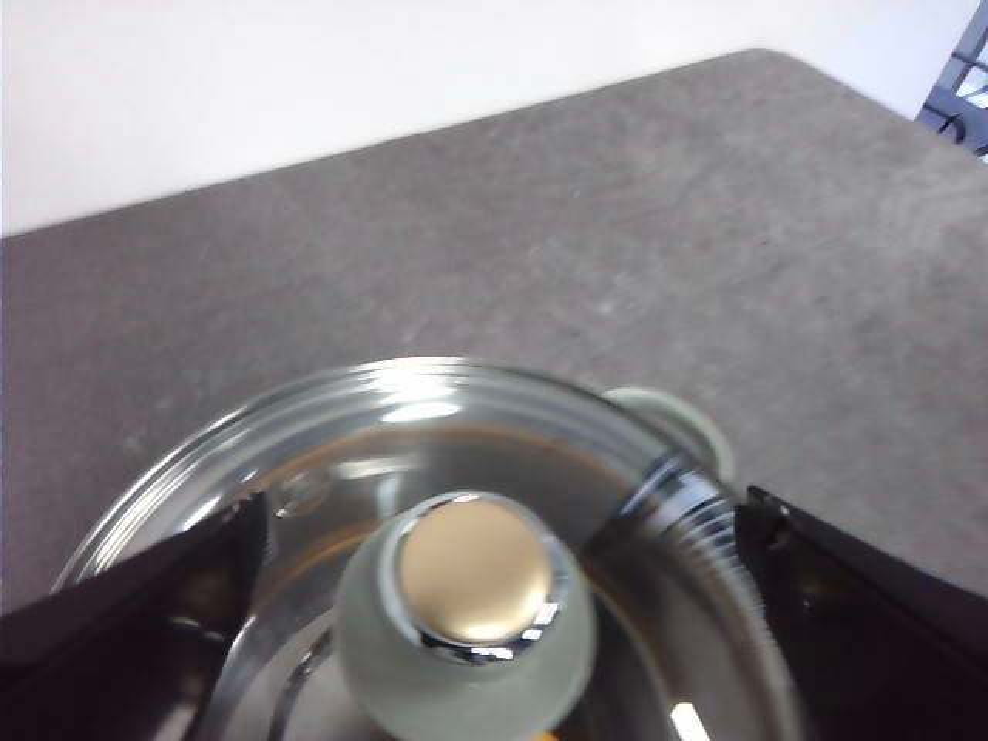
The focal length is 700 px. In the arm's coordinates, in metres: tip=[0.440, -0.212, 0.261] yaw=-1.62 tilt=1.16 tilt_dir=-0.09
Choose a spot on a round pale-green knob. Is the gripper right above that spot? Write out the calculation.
Round pale-green knob: pixel (466, 619)
Where the gripper would land: (484, 637)
Gap right in the image ≈ -0.004 m
Gap up in the image ≈ 0.004 m
Image right, in the arm's axes = (cos(yaw), sin(yaw)) = (cos(-1.62), sin(-1.62)) = (-0.049, -0.999)
Image up, in the arm's axes = (-sin(yaw), cos(yaw)) = (0.999, -0.049)
Move = gap right · image right + gap up · image up = -0.004 · (-0.049, -0.999) + 0.004 · (0.999, -0.049) = (0.004, 0.004) m
New position = tip + move = (0.440, -0.212) + (0.004, 0.004) = (0.444, -0.208) m
Length of the move = √(0.004² + 0.004²) = 0.006 m
Lined up (within 0.02 m)? 0.006 < 0.02, so yes
